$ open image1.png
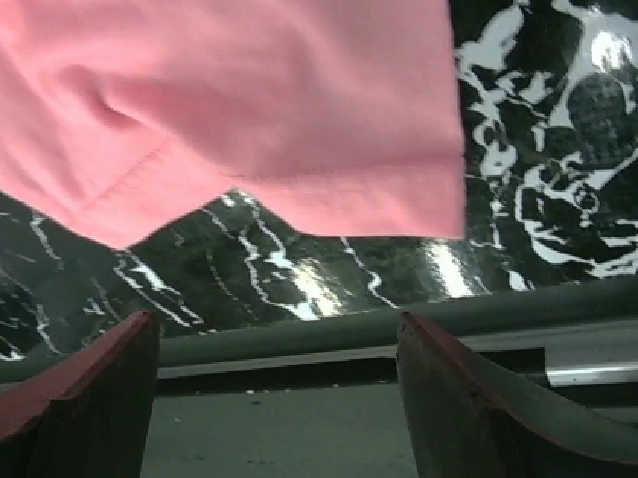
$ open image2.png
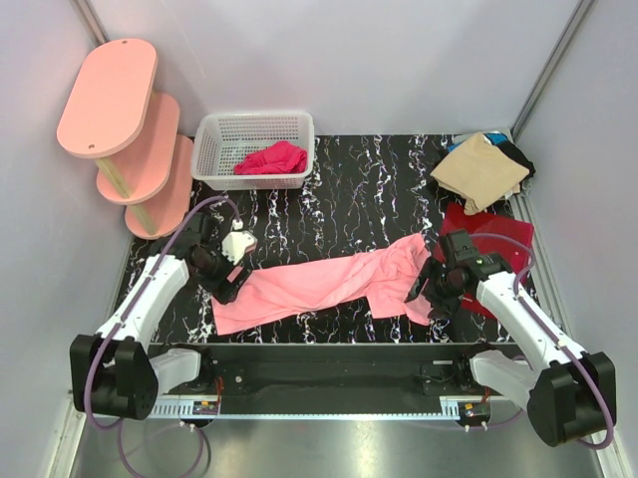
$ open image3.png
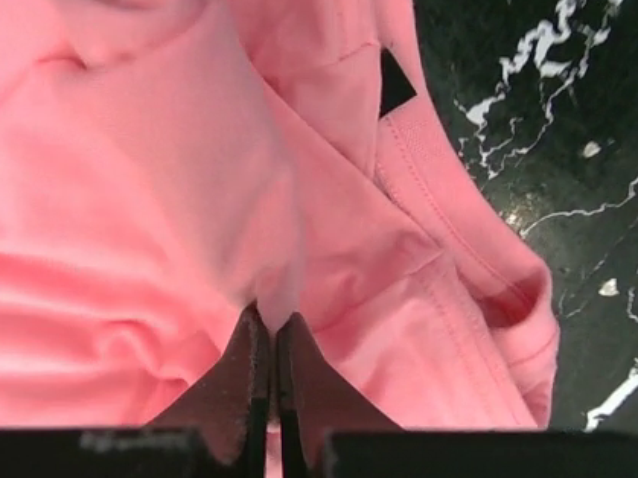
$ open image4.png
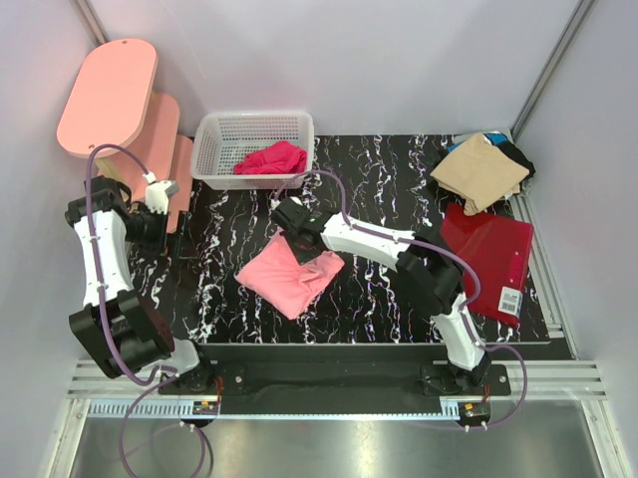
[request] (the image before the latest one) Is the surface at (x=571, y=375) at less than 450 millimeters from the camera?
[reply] Yes.
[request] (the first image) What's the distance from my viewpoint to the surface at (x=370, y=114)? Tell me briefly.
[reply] It's roughly 169 millimeters from the lens.
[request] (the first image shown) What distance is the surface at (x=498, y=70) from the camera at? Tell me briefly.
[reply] About 156 millimeters from the camera.
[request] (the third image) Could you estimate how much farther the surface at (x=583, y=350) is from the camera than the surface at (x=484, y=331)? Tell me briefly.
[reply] Around 30 millimeters deeper.
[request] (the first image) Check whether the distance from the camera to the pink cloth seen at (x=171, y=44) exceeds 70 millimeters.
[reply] Yes.
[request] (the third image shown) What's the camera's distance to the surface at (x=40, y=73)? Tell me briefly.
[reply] Somewhere near 137 millimeters.
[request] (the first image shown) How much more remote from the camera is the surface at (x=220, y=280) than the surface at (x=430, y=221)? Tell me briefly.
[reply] Around 61 millimeters deeper.
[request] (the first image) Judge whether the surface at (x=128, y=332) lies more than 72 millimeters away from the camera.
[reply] Yes.
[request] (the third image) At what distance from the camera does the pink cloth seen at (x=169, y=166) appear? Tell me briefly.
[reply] It's roughly 143 millimeters from the lens.
